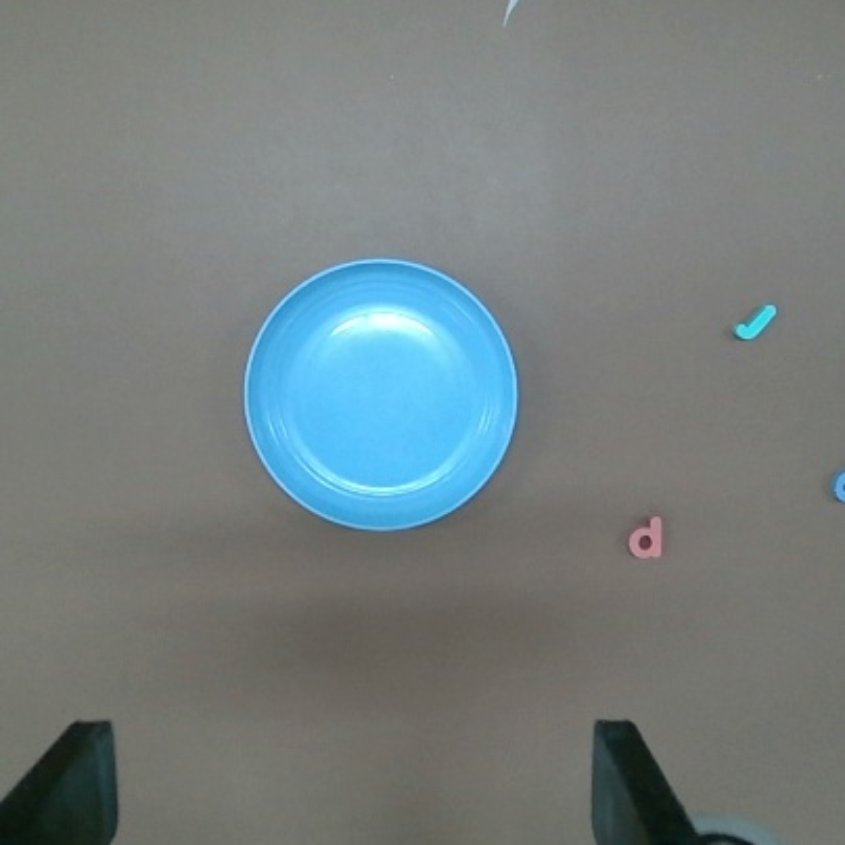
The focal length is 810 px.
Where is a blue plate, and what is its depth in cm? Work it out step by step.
Location: (381, 381)
Opposite edges: (245, 395), (515, 395)
Size in pixels = 515 − 245 = 270 px
Physical size ≈ 19.6 cm
Distance = focal length × physical size / size in pixels = 810 × 19.6 / 270 = 58.8 cm
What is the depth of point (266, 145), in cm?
58.6
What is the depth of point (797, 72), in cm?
58.0
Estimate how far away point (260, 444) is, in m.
0.593
